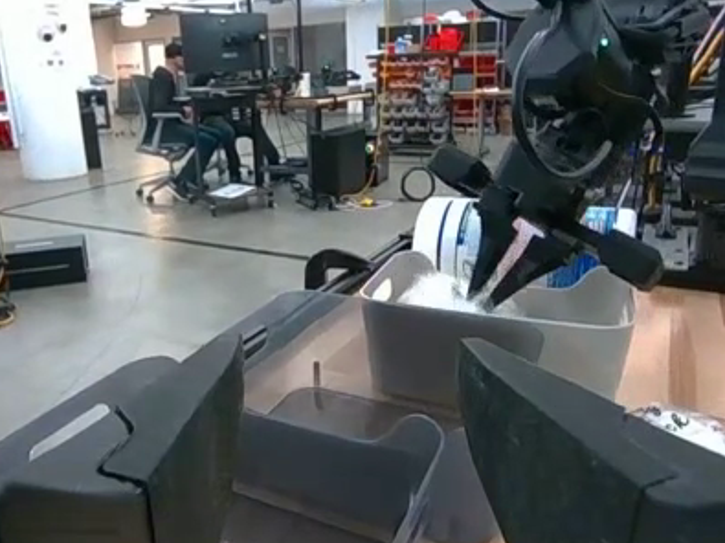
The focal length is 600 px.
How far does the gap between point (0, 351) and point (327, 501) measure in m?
2.086

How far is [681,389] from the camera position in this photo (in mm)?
376

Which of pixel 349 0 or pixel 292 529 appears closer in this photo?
pixel 292 529

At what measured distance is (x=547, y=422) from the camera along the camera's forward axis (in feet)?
0.258

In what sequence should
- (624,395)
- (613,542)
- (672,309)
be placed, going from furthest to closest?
(672,309) > (624,395) > (613,542)

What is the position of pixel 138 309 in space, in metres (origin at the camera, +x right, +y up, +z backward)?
(-0.856, -0.144, -2.190)

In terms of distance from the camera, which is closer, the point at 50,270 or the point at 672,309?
the point at 672,309

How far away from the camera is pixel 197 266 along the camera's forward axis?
2.521 meters

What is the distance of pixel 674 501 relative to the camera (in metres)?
0.059

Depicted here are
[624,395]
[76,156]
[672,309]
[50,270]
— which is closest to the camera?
[624,395]

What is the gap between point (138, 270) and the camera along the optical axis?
2.515 metres

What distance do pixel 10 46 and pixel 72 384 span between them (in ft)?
9.966

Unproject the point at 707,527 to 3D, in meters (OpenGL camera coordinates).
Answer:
(0.029, -0.022, -0.055)

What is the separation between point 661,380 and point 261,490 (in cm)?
25.1

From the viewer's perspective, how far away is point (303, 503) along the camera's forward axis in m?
0.297

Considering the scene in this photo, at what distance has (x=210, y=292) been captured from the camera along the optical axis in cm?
228.7

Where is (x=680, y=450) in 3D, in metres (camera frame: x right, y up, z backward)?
(0.035, -0.020, -0.070)

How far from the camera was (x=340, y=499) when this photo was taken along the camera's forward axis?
0.289 m

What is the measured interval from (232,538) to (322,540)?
0.140ft

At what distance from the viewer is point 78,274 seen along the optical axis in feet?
8.589

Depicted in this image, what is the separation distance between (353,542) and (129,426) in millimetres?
237

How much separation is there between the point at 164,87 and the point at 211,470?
3563 millimetres
